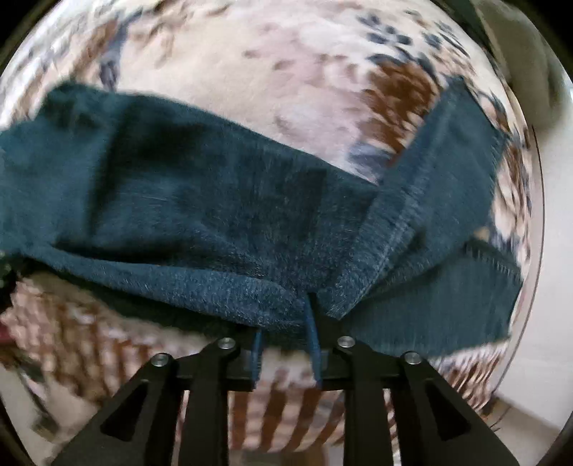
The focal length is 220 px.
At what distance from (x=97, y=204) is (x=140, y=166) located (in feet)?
0.139

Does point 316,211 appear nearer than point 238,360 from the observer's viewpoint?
No

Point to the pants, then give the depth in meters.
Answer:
[214, 229], 0.120 meters

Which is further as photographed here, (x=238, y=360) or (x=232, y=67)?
(x=232, y=67)

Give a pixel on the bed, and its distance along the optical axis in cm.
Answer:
[250,72], 12.3 cm

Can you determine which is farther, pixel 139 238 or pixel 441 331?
pixel 441 331

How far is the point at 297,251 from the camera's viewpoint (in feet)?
0.409

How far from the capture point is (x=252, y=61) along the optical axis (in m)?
0.123

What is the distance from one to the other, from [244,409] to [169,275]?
13.8 cm

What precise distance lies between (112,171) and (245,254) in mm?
112

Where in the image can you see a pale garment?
[529, 64]

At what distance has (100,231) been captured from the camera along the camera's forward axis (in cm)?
10.6

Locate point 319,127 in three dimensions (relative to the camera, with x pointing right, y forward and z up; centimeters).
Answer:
(2.3, 13.2, 7.6)

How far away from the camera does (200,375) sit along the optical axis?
2.09 inches

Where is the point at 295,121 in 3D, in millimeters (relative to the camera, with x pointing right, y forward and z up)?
(7, 129, 78)

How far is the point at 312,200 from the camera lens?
12.6cm

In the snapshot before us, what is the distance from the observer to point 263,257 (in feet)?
0.399

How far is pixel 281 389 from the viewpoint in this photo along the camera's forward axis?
0.146 meters

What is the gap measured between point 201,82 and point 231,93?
2.7 centimetres

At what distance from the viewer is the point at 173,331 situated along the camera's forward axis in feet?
0.391
